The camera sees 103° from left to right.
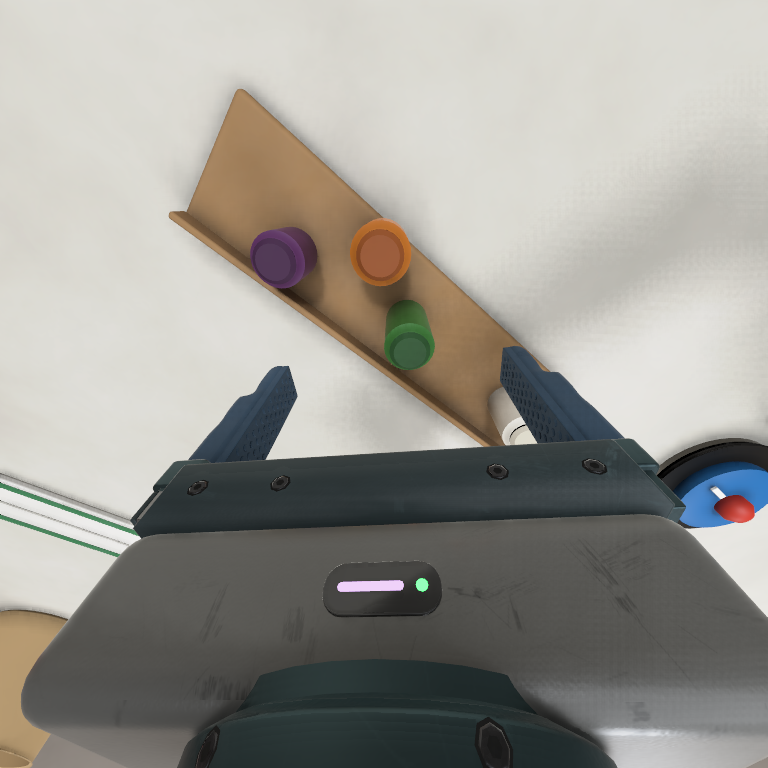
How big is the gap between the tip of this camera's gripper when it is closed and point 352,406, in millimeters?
290

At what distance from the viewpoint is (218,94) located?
0.910ft

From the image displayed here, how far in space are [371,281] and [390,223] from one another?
0.05m

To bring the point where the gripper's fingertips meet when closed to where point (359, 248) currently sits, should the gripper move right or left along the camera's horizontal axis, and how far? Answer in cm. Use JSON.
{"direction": "left", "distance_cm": 2.6}

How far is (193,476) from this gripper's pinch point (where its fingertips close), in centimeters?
10.6

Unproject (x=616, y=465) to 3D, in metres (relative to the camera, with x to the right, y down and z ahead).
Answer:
(0.051, 0.018, 0.066)

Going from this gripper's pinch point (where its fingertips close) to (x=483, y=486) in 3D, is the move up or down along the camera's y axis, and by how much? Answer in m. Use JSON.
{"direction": "down", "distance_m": 0.028}

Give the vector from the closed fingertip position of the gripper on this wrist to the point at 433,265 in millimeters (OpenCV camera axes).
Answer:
(49, -124, 170)

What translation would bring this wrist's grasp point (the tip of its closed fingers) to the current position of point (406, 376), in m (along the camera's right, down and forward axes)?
(0.024, -0.004, 0.233)

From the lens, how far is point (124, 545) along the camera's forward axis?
0.62 m

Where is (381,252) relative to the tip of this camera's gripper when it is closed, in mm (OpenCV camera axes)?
(-8, -105, 92)

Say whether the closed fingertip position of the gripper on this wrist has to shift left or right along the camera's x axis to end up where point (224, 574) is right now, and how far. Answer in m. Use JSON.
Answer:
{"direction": "left", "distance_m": 0.034}

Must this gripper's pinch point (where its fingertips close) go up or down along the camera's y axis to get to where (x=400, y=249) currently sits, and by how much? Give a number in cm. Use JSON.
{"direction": "up", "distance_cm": 10.7}

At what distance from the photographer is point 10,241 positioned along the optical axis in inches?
13.61

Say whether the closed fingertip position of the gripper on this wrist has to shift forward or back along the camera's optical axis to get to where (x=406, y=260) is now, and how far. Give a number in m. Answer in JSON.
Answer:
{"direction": "forward", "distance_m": 0.104}

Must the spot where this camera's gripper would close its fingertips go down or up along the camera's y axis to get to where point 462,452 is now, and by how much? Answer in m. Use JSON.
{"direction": "down", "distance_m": 0.023}

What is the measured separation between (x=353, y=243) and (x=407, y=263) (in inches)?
1.97

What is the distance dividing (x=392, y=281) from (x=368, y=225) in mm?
50

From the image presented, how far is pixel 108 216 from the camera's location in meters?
0.33

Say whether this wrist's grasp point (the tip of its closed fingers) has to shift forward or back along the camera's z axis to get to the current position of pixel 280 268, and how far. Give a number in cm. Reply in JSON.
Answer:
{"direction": "forward", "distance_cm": 10.7}
